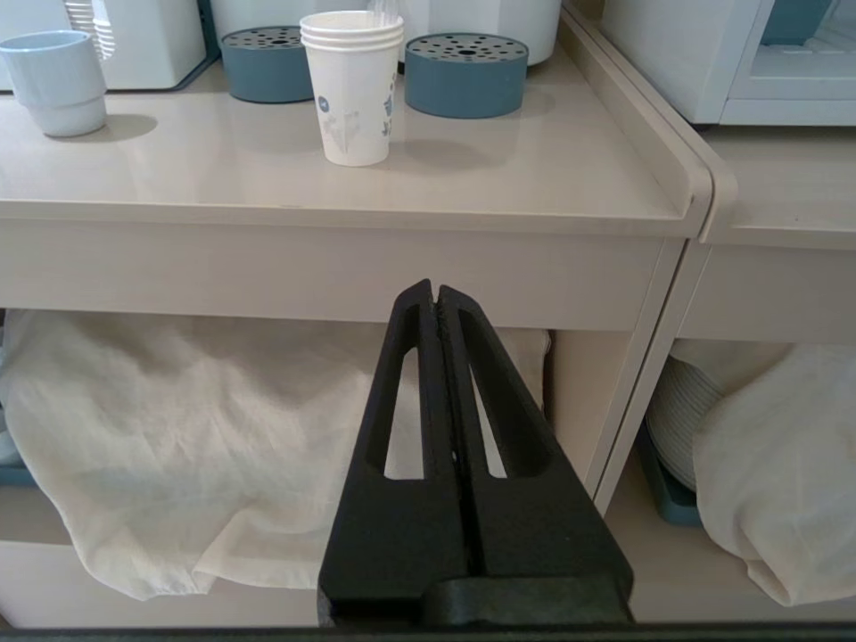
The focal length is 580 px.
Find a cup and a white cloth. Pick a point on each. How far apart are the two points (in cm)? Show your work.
Cup: at (49, 56), depth ≈ 47.2 cm
White cloth: at (184, 415), depth ≈ 71.0 cm
Offset in the image plane ≈ 33.2 cm
Depth offset = 71.0 - 47.2 = 23.8 cm
Total distance = √(offset in the image plane² + depth offset²) = √(33.2² + 23.8²) = 40.8 cm
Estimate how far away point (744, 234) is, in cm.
38.7
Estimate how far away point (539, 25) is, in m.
0.615
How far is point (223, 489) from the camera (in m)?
0.747
